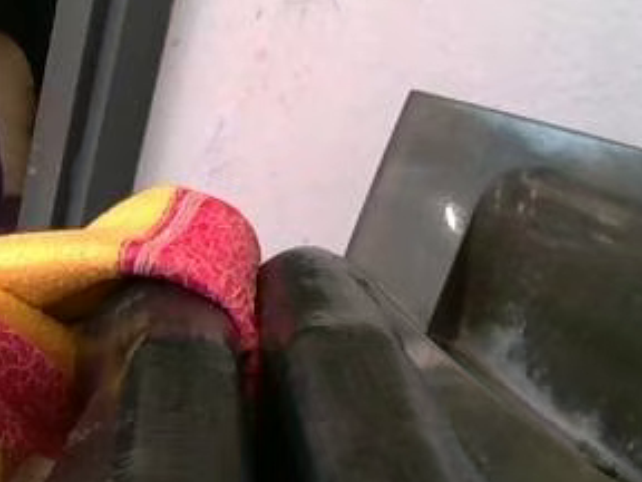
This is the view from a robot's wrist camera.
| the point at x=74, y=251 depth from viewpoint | 8 centimetres |
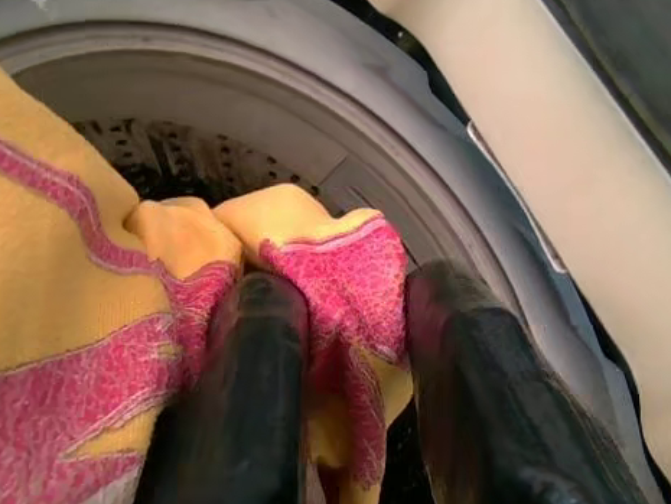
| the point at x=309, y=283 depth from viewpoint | 9 centimetres |
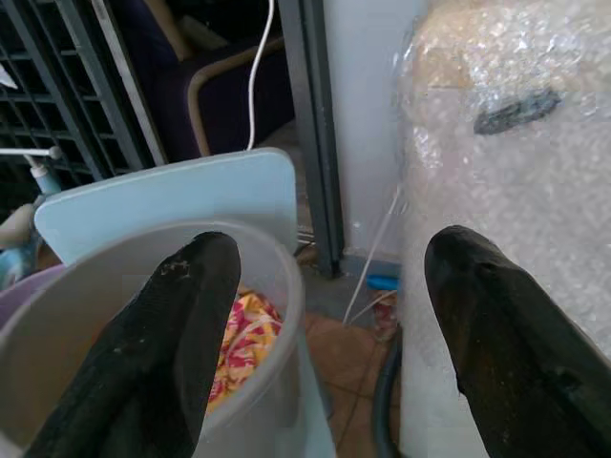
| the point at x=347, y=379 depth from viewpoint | 97 centimetres |
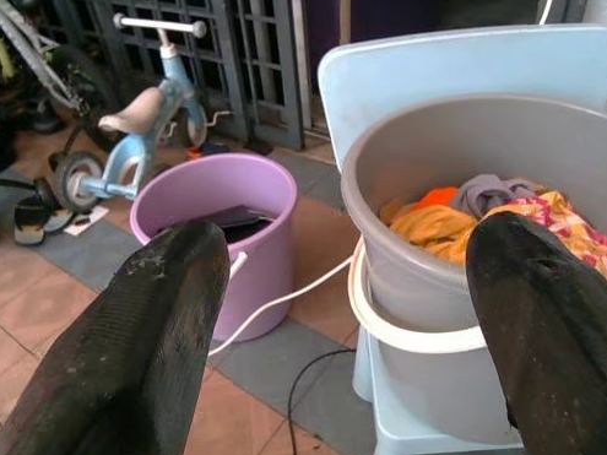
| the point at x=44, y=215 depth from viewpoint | 143 centimetres |
